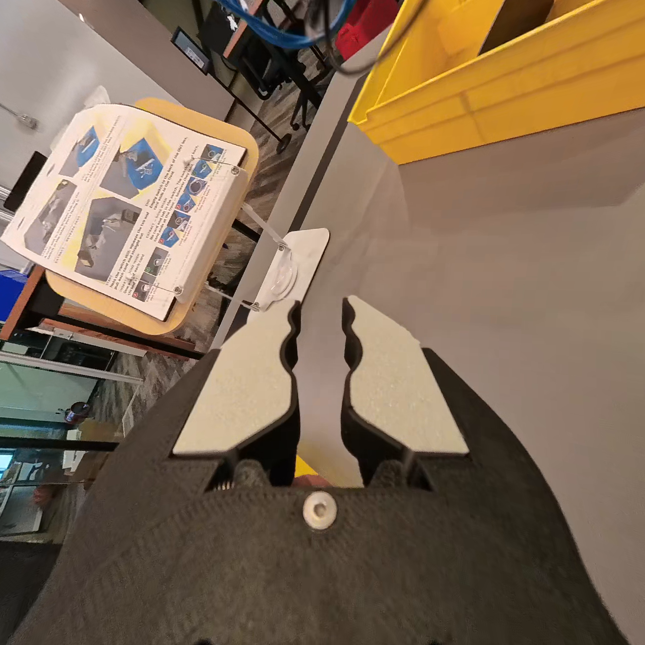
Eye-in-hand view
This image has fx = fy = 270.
Question: Determine whether the spot at <380, 353> is positioned at a distance of less than 170 mm from the camera.
A: No
B: Yes
Answer: B

Question: What's the camera depth reading for the spot at <101, 74>?
A: 1126 mm
B: 5715 mm
C: 3325 mm
D: 1935 mm
Answer: C

Question: how much further is the spot at <513, 385> than the spot at <287, 330> from the cam
A: 75 mm
B: 117 mm
Answer: B

Question: Depth of the spot at <248, 416> from the viewer?
A: 40 mm
B: 70 mm
Answer: B

